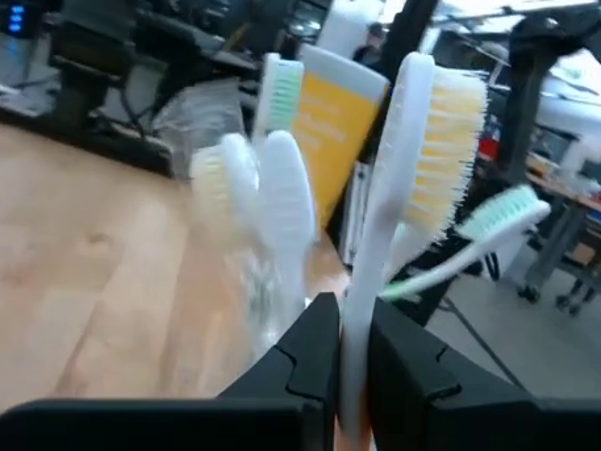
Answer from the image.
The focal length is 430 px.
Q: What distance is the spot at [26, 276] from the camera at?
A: Around 28 cm.
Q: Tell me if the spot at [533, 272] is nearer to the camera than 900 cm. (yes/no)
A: Yes
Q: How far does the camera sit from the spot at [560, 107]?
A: It's 474 cm away.
